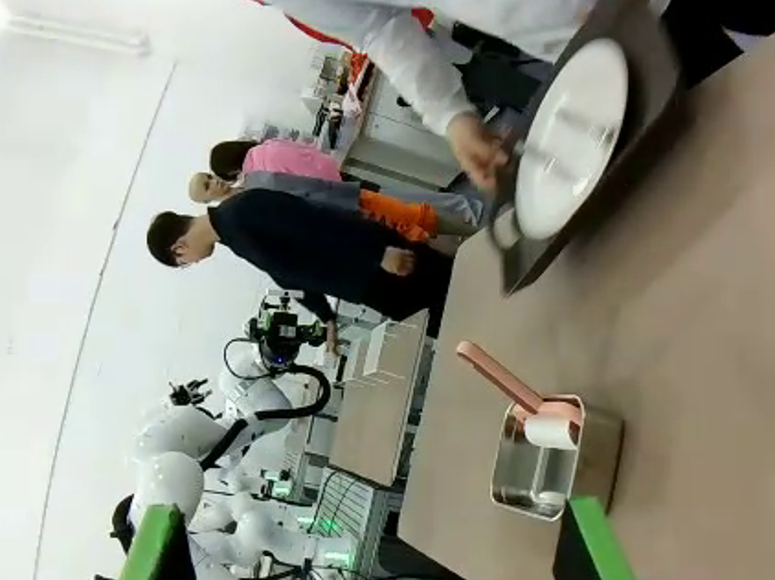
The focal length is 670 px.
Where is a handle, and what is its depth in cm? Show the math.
Position in the image: (485, 364)
Opposite edges: (460, 343), (539, 408)
Size in pixels = √((539 - 460)² + (408 - 343)²) = 102 px
Actual size ≈ 10.9 cm
Depth = focal length × actual size / size in pixels = 670 × 10.9 / 102 = 71.6 cm
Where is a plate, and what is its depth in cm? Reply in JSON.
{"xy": [575, 129], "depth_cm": 78.3}
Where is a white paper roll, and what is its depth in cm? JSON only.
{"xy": [548, 432], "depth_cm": 69.7}
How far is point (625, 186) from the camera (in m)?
0.75
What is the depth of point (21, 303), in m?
4.77
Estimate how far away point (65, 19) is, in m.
4.76
